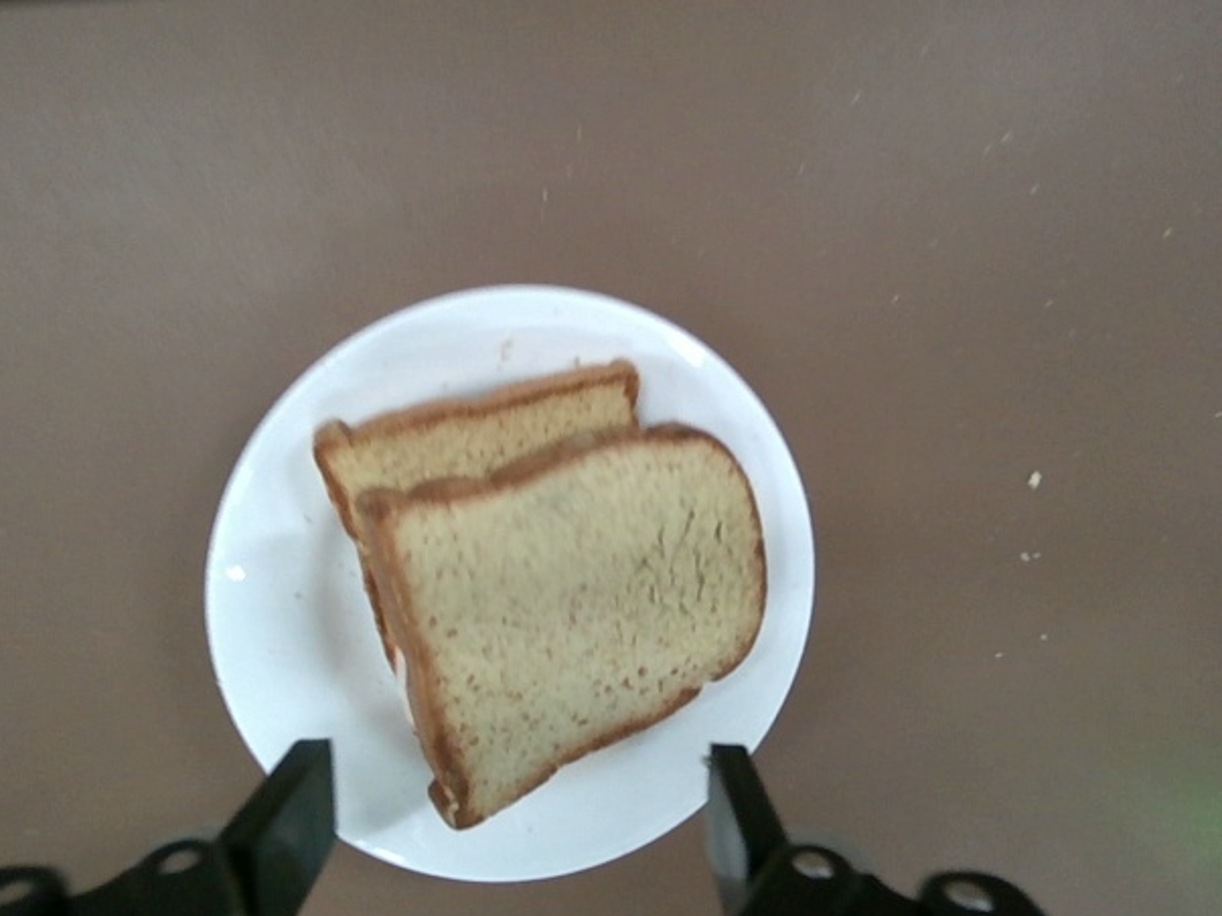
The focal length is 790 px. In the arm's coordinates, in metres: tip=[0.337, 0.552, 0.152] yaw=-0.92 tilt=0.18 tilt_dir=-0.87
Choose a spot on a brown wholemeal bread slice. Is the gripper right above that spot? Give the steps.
Brown wholemeal bread slice: pixel (566, 592)
Where the gripper would land: (491, 649)
Offset right in the image ≈ 0.027 m
Offset up in the image ≈ 0.015 m
Image right, in the arm's axes = (cos(yaw), sin(yaw)) = (cos(-0.92), sin(-0.92)) = (0.606, -0.796)
Image up, in the arm's axes = (-sin(yaw), cos(yaw)) = (0.796, 0.606)
Move = offset right · image right + offset up · image up = 0.027 · (0.606, -0.796) + 0.015 · (0.796, 0.606) = (0.028, -0.012) m
Goal = tip + move = (0.337, 0.552) + (0.028, -0.012) = (0.365, 0.540) m
Distance to move = √(0.028² + (-0.012)²) = 0.030 m
Lined up (within 0.02 m)? 0.030 ≥ 0.02, so no
